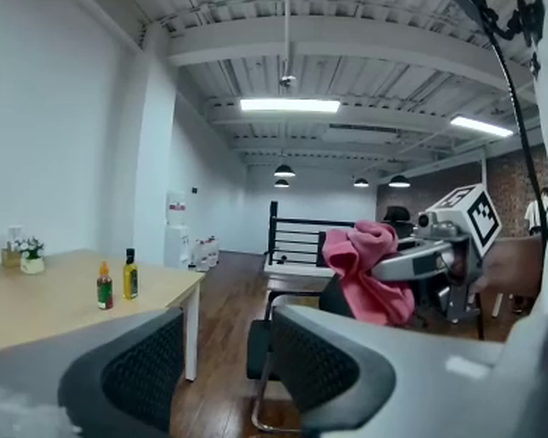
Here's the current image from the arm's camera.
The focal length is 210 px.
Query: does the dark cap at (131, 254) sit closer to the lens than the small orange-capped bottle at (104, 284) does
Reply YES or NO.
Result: NO
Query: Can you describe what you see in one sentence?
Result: A large room with a wooden floor, a light wooden table holding bottles and a small potted plant, and a robotic gripper holding a pink cloth on the right.
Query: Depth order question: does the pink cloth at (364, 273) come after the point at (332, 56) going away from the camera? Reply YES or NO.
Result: NO
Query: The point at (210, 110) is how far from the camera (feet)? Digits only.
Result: 10.8
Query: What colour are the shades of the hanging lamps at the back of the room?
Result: Black
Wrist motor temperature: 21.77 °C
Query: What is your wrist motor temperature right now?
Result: 21.77 °C
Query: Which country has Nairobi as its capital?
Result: Nairobi is the capital of Kenya.
